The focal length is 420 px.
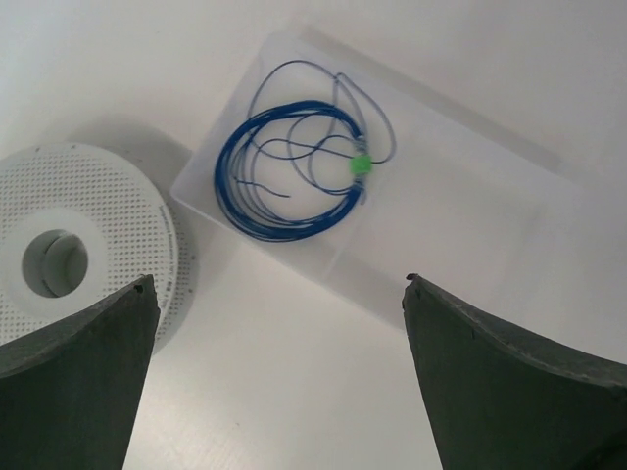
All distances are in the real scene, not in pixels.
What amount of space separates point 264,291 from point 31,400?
316 millimetres

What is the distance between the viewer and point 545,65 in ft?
1.384

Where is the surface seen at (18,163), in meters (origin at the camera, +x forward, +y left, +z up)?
(0.330, 0.244, 0.059)

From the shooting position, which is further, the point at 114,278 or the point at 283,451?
the point at 283,451

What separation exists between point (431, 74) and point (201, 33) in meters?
0.233

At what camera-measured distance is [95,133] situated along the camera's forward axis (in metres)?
0.402

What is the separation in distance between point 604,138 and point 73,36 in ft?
1.748

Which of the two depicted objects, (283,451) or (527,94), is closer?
(283,451)

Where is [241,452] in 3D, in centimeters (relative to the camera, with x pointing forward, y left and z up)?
(36.4, 6.3, -19.1)

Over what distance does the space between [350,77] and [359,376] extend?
281 millimetres

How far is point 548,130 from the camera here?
0.412m

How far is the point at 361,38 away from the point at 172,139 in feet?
0.691

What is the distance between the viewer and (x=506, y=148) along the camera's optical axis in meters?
0.408

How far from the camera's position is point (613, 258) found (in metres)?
0.396

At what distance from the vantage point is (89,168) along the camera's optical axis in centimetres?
33.1

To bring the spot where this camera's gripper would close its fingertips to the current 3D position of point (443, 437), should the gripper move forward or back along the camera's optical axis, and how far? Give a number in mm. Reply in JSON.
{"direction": "back", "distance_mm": 37}

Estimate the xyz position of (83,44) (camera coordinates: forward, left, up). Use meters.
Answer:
(0.416, 0.236, 0.196)

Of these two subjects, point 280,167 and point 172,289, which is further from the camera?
point 280,167

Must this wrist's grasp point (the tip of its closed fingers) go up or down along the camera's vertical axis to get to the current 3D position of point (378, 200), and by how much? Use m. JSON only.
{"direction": "up", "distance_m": 0.049}

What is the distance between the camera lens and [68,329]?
9.0 centimetres

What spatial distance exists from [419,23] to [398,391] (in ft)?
1.157

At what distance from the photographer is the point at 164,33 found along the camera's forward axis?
41.9cm

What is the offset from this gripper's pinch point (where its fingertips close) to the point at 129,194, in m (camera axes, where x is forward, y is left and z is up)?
(0.180, 0.136, 0.050)

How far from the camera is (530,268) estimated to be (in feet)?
1.286

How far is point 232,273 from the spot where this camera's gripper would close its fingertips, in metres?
0.245

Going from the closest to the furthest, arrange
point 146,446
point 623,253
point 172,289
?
point 172,289 → point 146,446 → point 623,253

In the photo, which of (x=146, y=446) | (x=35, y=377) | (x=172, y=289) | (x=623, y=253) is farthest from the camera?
(x=623, y=253)
